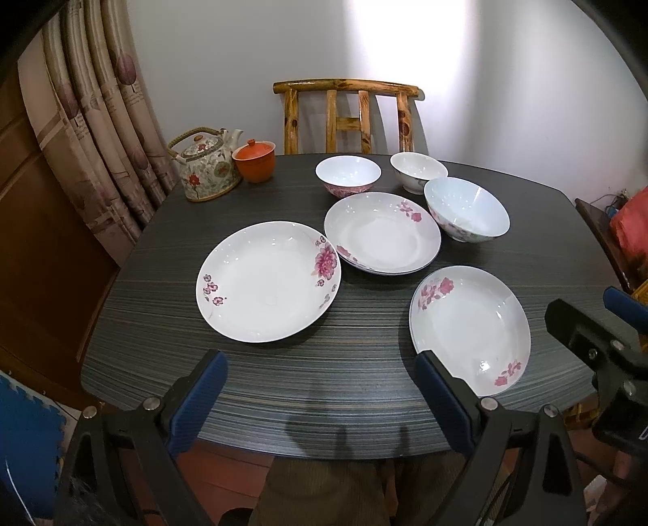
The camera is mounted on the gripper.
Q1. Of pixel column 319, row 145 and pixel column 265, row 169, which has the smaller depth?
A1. Pixel column 265, row 169, it seems.

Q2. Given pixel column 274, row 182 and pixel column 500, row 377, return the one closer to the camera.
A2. Pixel column 500, row 377 is the nearer one.

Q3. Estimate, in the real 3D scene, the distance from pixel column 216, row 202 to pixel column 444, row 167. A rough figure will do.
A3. About 452 mm.

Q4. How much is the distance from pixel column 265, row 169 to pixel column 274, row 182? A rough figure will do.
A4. It comes to 35 mm.

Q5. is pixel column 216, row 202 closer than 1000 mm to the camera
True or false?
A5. True.

